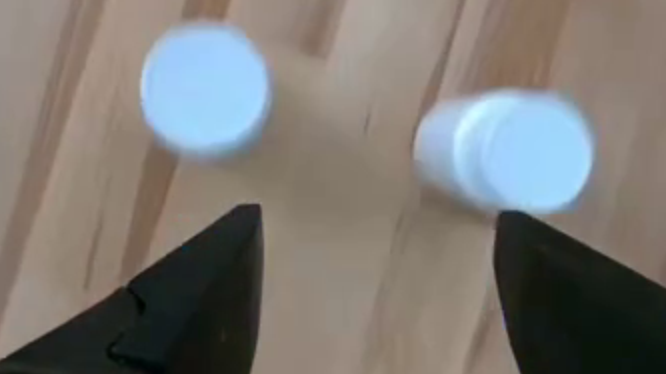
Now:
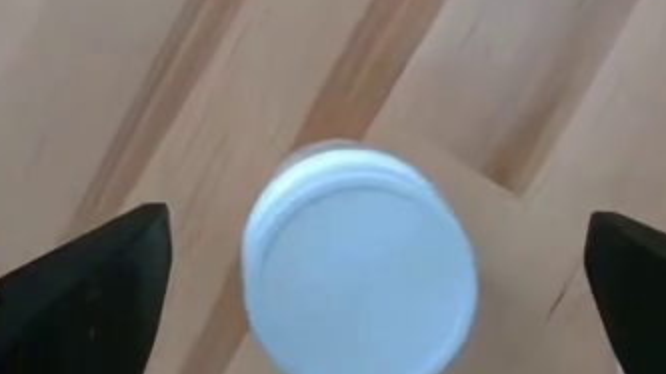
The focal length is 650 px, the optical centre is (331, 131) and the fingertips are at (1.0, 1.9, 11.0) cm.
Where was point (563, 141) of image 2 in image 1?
[343, 21]
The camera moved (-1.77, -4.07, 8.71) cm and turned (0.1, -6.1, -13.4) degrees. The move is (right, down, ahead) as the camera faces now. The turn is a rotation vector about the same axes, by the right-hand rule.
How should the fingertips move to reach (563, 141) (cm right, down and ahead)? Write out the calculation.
Same point in image 1: (343, 21)
Lens distortion: small
Without the rotation = (343, 21) rotated by (-0.1, 6.1, 13.4) degrees = (437, 35)
Disparity in x = 437 - 563 = -126 px
Pixels from centre = 437 - 331 = 106 px
Depth = (focal length × move right - pixels from centre × move ahead) / disparity = (650 × (-1.77) - 106 × 8.71) / (-126) = (-1150.5 - 923.26) / (-126) = -2073.76 / (-126) = 16.5 cm
Right of the camera = (x - centre x) × depth / focal length = (563 - 331) × 16.5 / 650 = 5.9 cm
Down from the camera = (y - centre y) × depth / focal length = (141 - 131) × 16.5 / 650 = 0.3 cm
From the fingertips = (right, down, depth) - fingertips = (5.9, 0.3, 16.5) - (1.0, 1.9, 11.0) = (4.9, -1.6, 5.5) cm
Would the fingertips close on that exact spot? no
